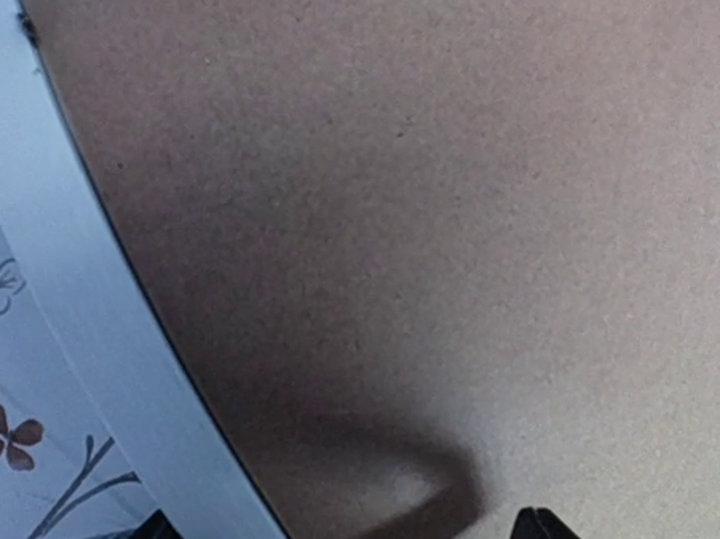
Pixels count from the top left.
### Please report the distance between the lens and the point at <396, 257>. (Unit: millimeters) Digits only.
100

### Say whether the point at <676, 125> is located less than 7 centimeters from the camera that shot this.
no

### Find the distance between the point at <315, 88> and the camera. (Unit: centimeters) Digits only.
9.3

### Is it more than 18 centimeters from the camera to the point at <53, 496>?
no

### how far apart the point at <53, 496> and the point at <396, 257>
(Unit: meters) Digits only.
0.081

